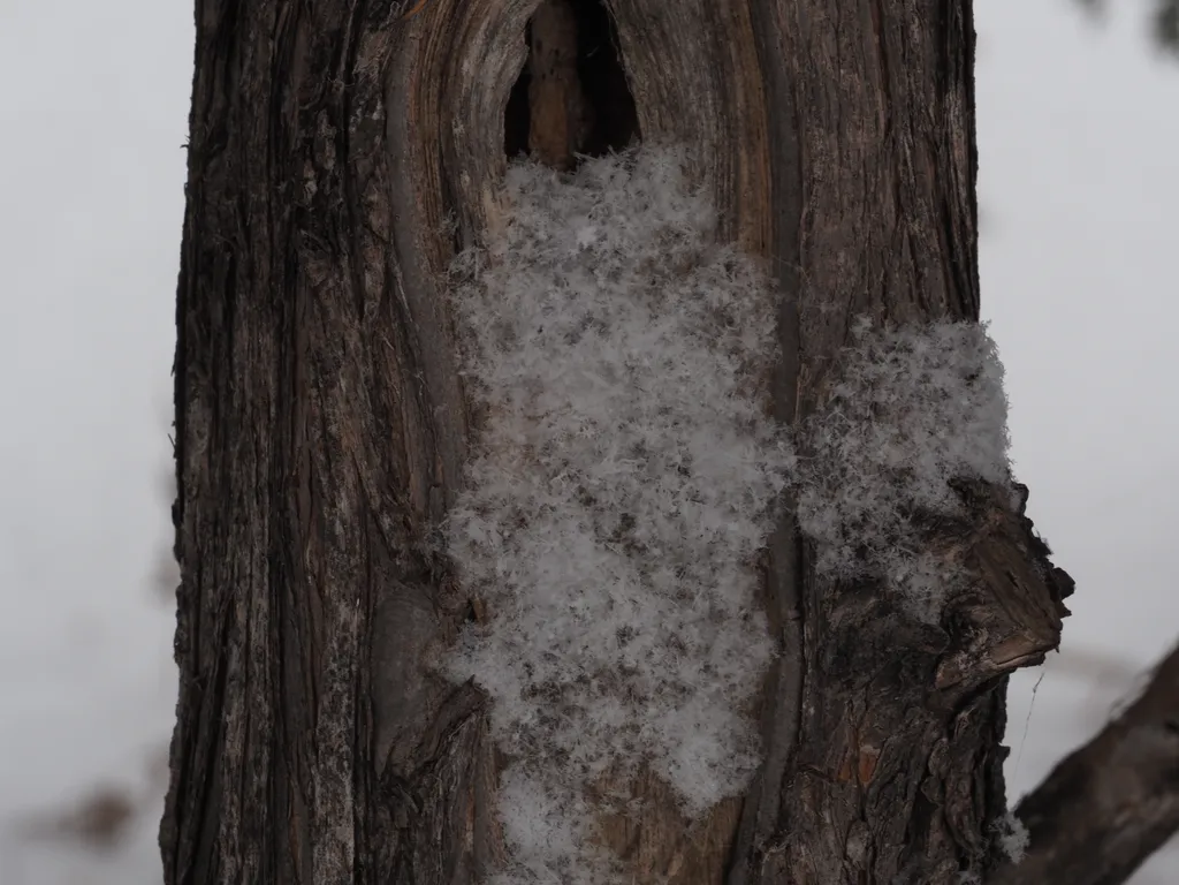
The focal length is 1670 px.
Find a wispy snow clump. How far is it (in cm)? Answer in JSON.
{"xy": [902, 451], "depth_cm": 43.4}
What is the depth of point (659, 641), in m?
0.438
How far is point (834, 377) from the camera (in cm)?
42.9
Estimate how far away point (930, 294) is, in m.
0.441
